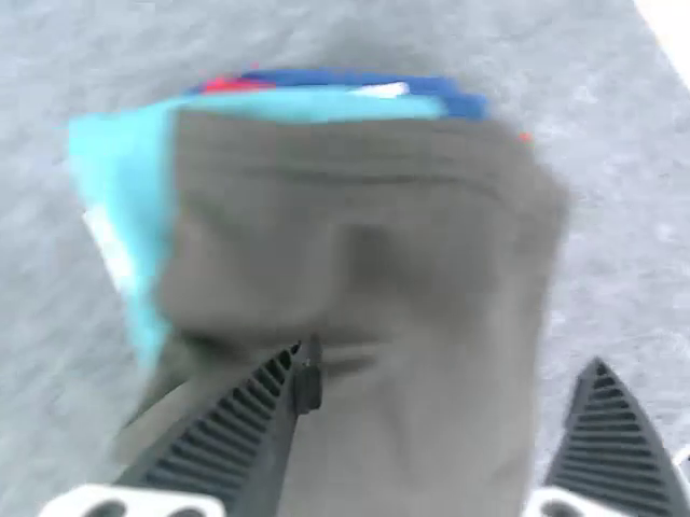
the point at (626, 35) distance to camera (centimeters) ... 28
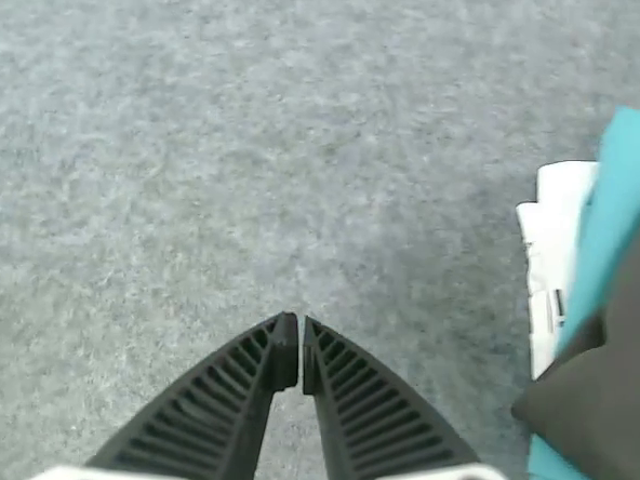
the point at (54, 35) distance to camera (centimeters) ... 30
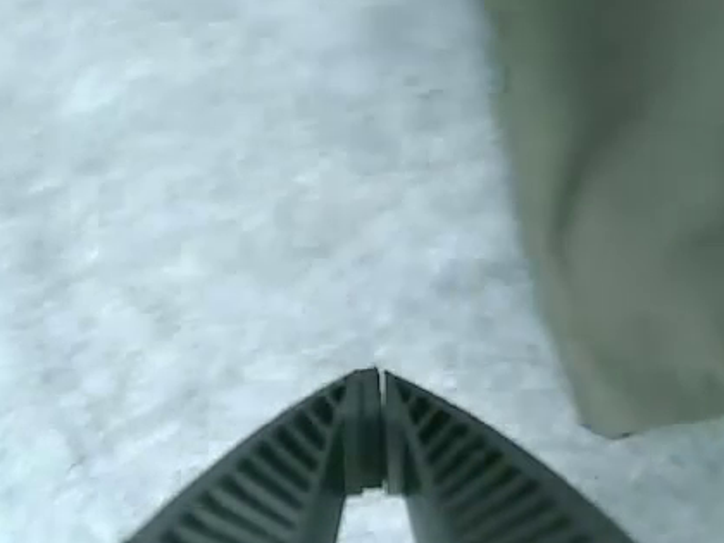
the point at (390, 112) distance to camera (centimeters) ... 21
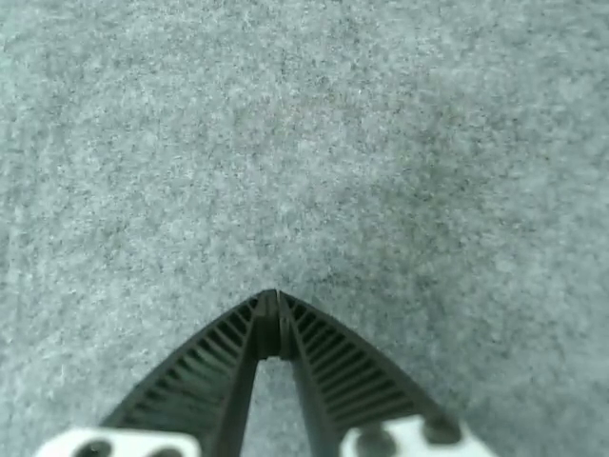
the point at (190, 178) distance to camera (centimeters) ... 16
